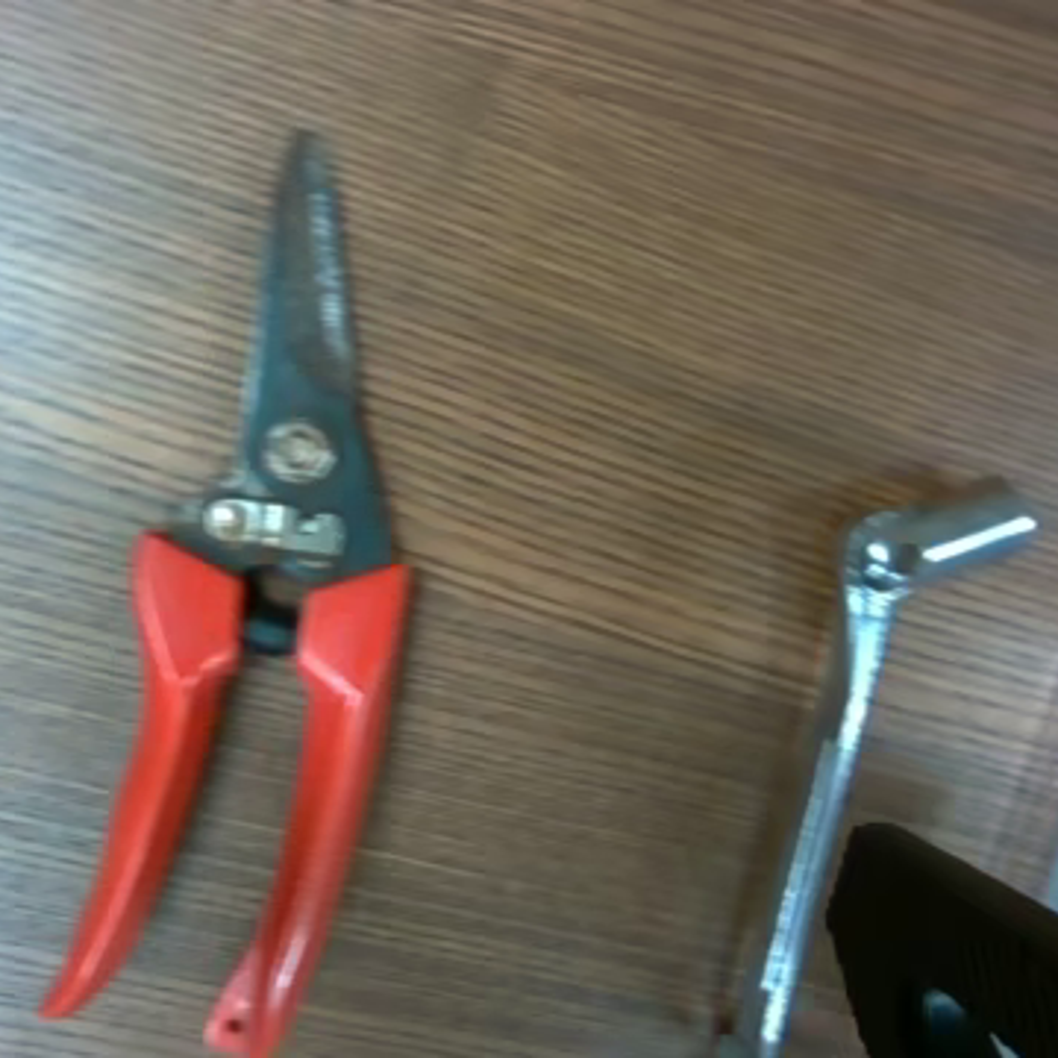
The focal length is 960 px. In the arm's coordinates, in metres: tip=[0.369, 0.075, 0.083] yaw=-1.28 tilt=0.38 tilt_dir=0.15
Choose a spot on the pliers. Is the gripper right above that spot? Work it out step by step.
Pliers: pixel (268, 571)
Going straight down, the gripper lands at: (362, 683)
Offset right in the image ≈ -0.017 m
Offset up in the image ≈ 0.020 m
Image right, in the arm's axes = (cos(yaw), sin(yaw)) = (cos(-1.28), sin(-1.28)) = (0.287, -0.958)
Image up, in the arm's axes = (-sin(yaw), cos(yaw)) = (0.958, 0.287)
Move = offset right * image right + offset up * image up = -0.017 * (0.287, -0.958) + 0.020 * (0.958, 0.287) = (0.014, 0.022) m
New position = tip + move = (0.369, 0.075) + (0.014, 0.022) = (0.383, 0.097) m
Distance to move = sqrt(0.014^2 + 0.022^2) = 0.026 m
Lined up (within 0.02 m)? 0.026 >= 0.02, so no
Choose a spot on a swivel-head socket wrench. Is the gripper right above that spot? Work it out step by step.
Swivel-head socket wrench: pixel (909, 545)
Going straight down, the gripper lands at: (362, 683)
Offset right in the image ≈ 0.106 m
Offset up in the image ≈ 0.026 m
Image right, in the arm's axes = (cos(yaw), sin(yaw)) = (cos(-1.28), sin(-1.28)) = (0.287, -0.958)
Image up, in the arm's axes = (-sin(yaw), cos(yaw)) = (0.958, 0.287)
Move = offset right * image right + offset up * image up = 0.106 * (0.287, -0.958) + 0.026 * (0.958, 0.287) = (0.055, -0.094) m
New position = tip + move = (0.369, 0.075) + (0.055, -0.094) = (0.424, -0.019) m
Distance to move = sqrt(0.055^2 + (-0.094)^2) = 0.109 m
Lined up (within 0.02 m)? 0.109 >= 0.02, so no
